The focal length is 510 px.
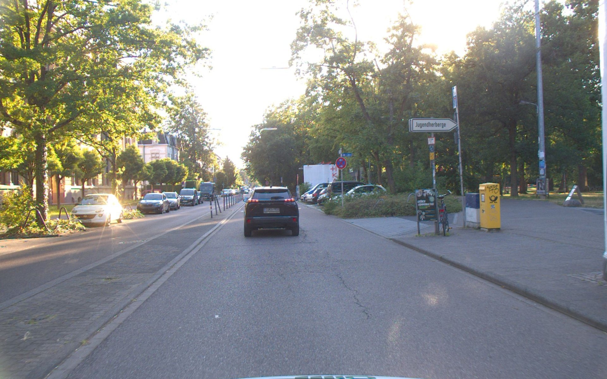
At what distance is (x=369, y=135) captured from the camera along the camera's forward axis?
93.4 feet

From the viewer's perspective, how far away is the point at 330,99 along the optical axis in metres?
36.2

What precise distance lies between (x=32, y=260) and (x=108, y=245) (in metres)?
2.89

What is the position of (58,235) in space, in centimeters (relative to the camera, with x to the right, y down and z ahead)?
(-928, 173, 1893)

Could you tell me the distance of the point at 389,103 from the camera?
3012 centimetres

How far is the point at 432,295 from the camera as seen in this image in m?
7.28

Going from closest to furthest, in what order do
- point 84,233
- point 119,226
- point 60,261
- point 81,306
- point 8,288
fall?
point 81,306 < point 8,288 < point 60,261 < point 84,233 < point 119,226

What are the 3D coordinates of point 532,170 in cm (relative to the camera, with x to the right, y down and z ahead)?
(1363, -91, 3101)

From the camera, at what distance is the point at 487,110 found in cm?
3310

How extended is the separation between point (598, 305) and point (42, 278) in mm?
8904

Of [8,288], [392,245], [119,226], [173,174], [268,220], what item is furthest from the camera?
[173,174]

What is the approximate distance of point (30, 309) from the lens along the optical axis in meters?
6.57

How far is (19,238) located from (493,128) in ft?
93.9

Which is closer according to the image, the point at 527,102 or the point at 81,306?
the point at 81,306

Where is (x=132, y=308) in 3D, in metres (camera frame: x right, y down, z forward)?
(-2.26, 1.50, 6.55)

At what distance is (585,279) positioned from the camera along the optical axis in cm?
740

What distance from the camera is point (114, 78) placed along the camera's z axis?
1774 cm

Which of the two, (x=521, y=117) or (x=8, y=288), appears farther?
(x=521, y=117)

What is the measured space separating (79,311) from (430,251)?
7.58 meters

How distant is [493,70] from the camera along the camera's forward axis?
30.1 meters

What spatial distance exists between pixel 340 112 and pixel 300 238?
2336 cm

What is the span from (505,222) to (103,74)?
14246 millimetres

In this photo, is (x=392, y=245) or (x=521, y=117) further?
(x=521, y=117)
